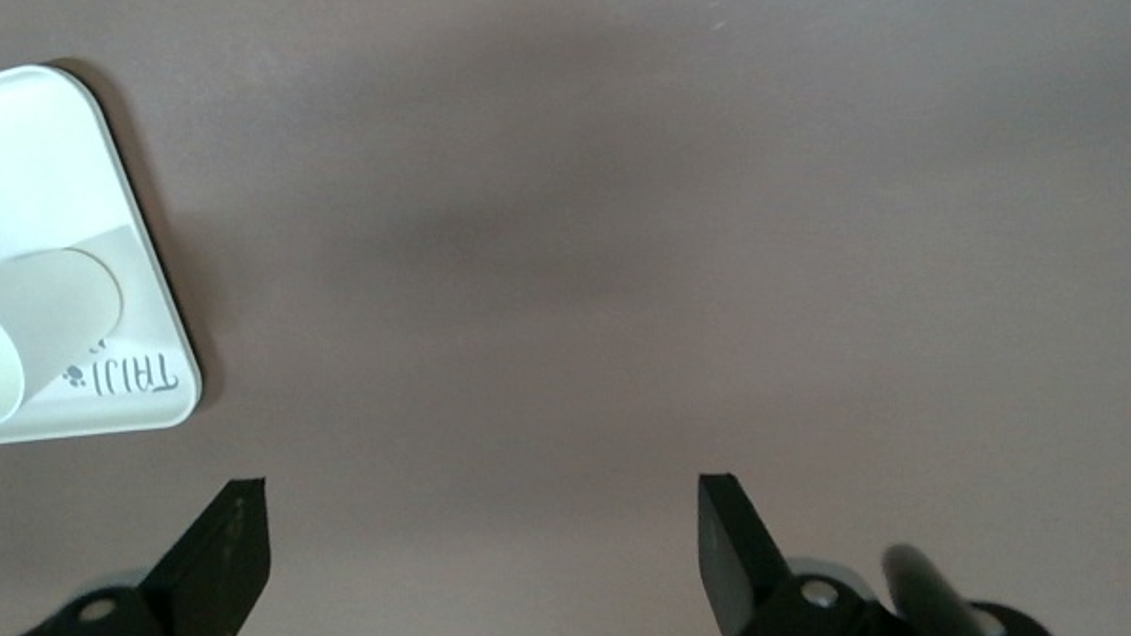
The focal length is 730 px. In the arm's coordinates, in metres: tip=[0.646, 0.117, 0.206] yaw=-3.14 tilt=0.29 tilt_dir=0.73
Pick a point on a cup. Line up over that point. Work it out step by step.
Cup: pixel (4, 327)
Spot straight below the gripper: (597, 215)
Error right in the image ≈ -0.274 m
Error up in the image ≈ -0.045 m
Image right, in the arm's axes = (cos(yaw), sin(yaw)) = (cos(-3.14), sin(-3.14)) = (-1.000, -0.002)
Image up, in the arm's axes = (-sin(yaw), cos(yaw)) = (0.002, -1.000)
Move = error right × image right + error up × image up = -0.274 × (-1.000, -0.002) + (-0.045) × (0.002, -1.000) = (0.274, 0.046) m
New position = tip + move = (0.646, 0.117) + (0.274, 0.046) = (0.920, 0.163) m
Length of the move = √(0.274² + 0.046²) = 0.278 m
Lined up already (within 0.02 m)? 0.278 ≥ 0.02, so no
